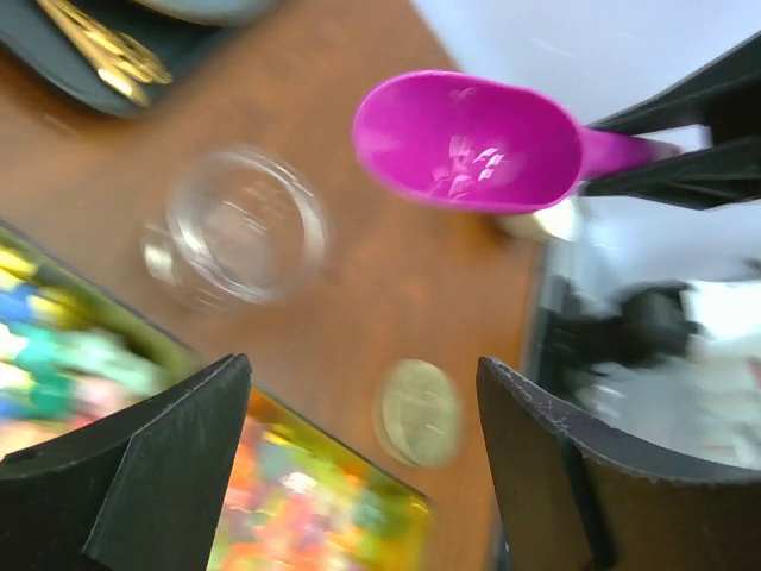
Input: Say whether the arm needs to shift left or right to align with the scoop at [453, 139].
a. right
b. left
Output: a
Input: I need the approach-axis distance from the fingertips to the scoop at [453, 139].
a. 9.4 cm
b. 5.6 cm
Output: a
